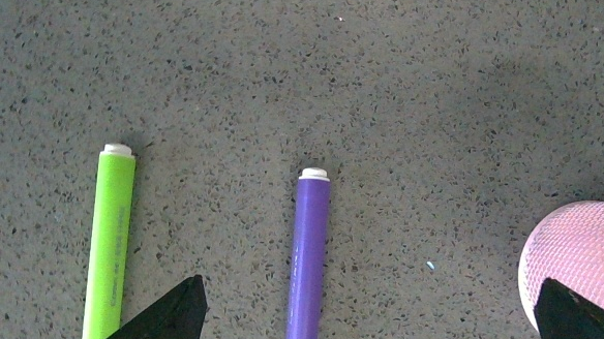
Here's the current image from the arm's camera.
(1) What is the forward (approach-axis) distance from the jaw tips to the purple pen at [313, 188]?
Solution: 10.1 cm
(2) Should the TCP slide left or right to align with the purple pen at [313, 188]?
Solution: left
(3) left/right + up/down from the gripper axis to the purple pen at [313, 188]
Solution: left by 1.6 cm; down by 2.3 cm
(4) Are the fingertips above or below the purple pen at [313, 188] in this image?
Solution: below
